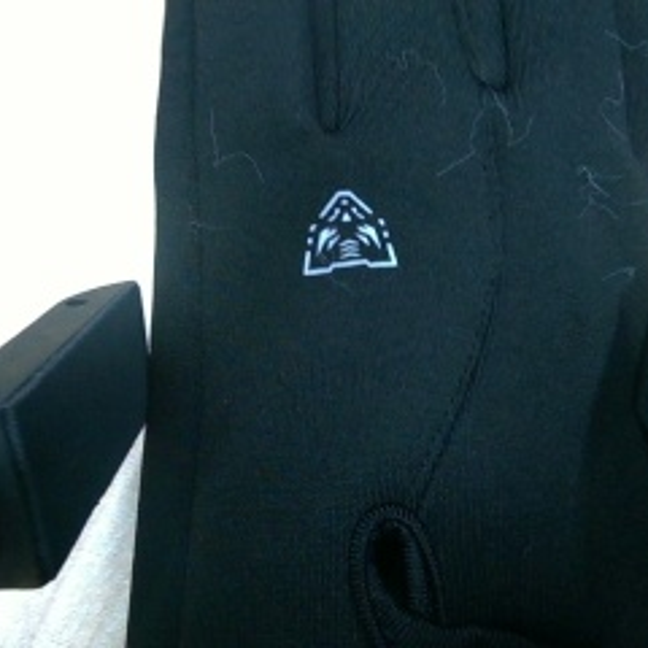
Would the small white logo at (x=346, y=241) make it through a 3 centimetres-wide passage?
yes
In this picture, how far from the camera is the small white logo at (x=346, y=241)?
roughly 98 millimetres
